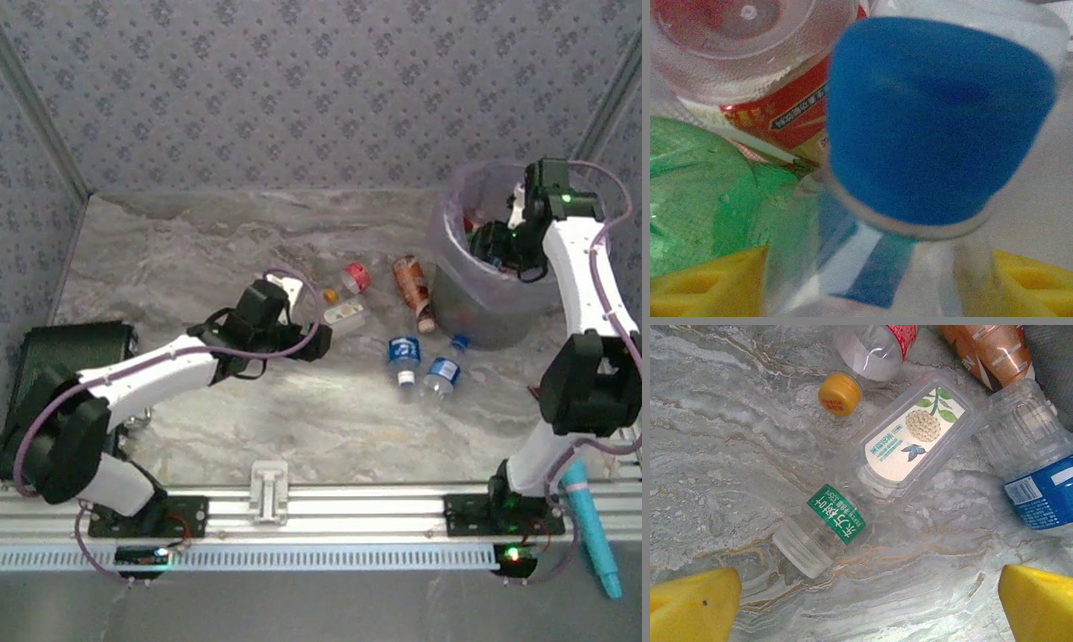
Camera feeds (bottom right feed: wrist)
Operator: What planar nudge makes the fingers point straight at the orange-brown bottle seen at (987, 348), in centimeters? A rough figure will do. Spell it out.
Robot: eleven centimetres to the right, eight centimetres up
Operator: Euclidean distance, fingertips → the yellow cap seen at (839, 393), in centimeters? A rough figure will do. Spell it out.
Robot: fourteen centimetres
Operator: side-to-side offset of the blue-labelled bottle seen at (1040, 490) from fingertips
(in centimeters) A rough figure will do. Spell it out.
Robot: fourteen centimetres to the right
